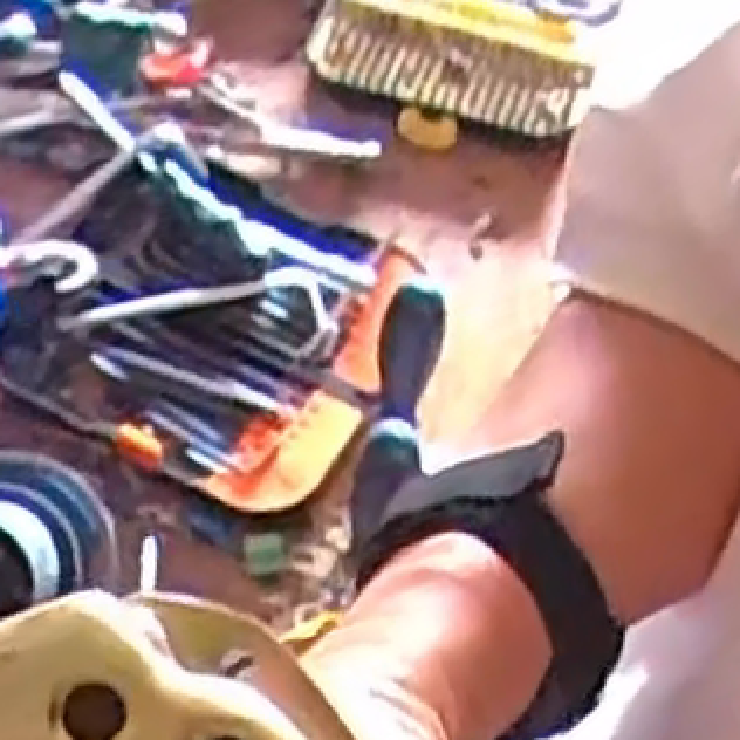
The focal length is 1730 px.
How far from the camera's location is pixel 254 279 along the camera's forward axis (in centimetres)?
107.8

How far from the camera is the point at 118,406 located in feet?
3.38

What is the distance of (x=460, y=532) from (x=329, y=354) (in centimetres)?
65.3

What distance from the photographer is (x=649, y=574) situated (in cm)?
45.3

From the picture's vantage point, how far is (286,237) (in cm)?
107.9

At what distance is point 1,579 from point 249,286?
28.6 cm

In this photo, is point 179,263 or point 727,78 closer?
point 727,78

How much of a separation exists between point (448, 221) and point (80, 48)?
0.932 feet

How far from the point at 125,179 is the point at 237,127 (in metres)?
0.10

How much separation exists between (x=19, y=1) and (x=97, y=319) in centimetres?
28.0

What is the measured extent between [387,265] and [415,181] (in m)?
0.11

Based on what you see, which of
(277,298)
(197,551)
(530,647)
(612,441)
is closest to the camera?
(530,647)

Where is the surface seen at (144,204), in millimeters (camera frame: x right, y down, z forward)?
(-148, -108, 1137)

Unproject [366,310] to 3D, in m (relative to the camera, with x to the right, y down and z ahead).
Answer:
(-0.002, -0.036, 1.064)

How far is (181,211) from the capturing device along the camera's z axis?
108.9 centimetres

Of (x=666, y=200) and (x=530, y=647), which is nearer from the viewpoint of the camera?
(x=530, y=647)

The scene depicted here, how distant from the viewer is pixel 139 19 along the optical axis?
1.22 metres

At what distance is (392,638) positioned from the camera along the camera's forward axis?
381 millimetres

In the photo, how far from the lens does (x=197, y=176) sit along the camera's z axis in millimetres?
1126

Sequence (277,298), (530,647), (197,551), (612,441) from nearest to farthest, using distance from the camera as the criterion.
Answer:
(530,647)
(612,441)
(197,551)
(277,298)

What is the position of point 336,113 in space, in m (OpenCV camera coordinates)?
(-0.024, -0.177, 1.215)

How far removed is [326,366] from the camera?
3.453 ft

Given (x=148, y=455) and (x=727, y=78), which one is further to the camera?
(x=148, y=455)
